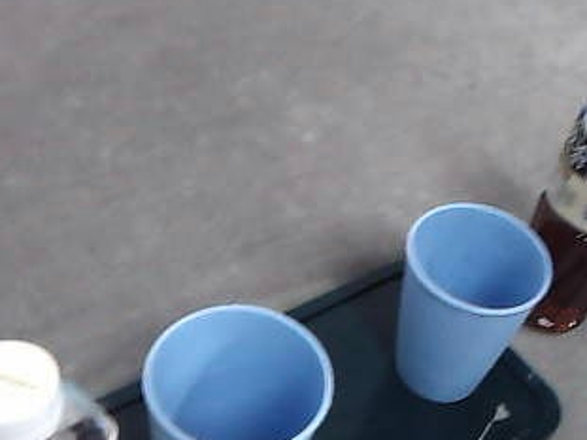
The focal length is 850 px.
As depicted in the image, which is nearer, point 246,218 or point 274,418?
point 274,418

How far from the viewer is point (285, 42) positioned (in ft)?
2.655

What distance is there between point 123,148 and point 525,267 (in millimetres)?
323

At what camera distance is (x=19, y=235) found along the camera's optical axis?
1.948 feet

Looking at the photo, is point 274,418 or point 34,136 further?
point 34,136

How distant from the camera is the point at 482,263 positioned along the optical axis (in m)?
0.526

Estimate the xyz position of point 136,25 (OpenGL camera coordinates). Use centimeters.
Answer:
(-13.5, 17.1, -78.9)

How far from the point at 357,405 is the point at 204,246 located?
0.162 m

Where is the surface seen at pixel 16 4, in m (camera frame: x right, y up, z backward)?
(-0.233, 0.183, -0.781)

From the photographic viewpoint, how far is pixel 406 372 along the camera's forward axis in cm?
53.7

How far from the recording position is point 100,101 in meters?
0.706

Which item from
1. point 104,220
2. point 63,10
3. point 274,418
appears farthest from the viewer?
point 63,10

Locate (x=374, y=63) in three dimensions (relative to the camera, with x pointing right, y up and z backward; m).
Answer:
(0.076, 0.148, -0.808)

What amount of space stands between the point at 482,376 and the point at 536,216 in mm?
118

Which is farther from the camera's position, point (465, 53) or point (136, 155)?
point (465, 53)

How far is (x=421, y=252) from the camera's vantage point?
1.642 ft

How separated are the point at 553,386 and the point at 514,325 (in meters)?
0.117

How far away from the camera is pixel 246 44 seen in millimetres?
797

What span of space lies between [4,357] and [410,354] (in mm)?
294

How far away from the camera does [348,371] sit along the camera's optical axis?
0.547 meters

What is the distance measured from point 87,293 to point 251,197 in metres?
0.145

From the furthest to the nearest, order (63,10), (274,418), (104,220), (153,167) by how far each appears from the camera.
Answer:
1. (63,10)
2. (153,167)
3. (104,220)
4. (274,418)

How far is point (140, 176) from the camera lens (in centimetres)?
65.2
